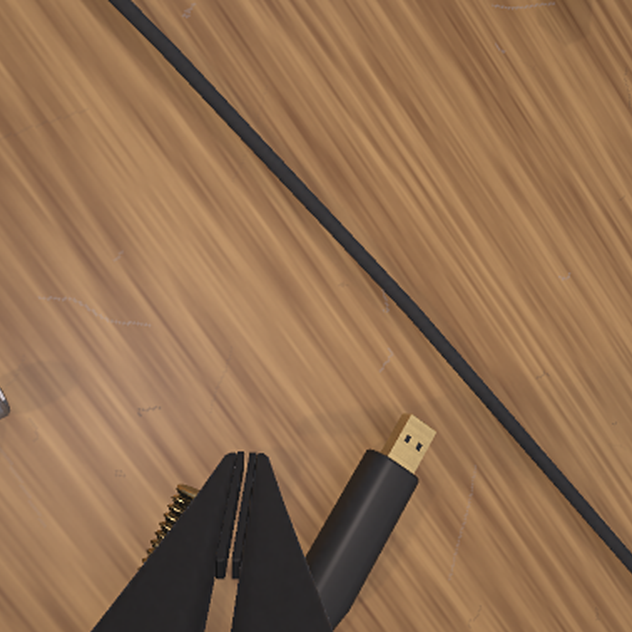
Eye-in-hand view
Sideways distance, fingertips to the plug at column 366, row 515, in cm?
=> 2.6 cm to the right, roughly.
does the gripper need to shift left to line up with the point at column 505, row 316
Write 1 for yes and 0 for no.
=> 0
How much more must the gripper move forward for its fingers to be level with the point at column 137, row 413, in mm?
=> Estimated 9 mm.
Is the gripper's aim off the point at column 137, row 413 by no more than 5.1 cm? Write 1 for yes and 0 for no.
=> 1
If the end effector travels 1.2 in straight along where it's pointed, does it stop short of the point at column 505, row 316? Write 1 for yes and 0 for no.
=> 1
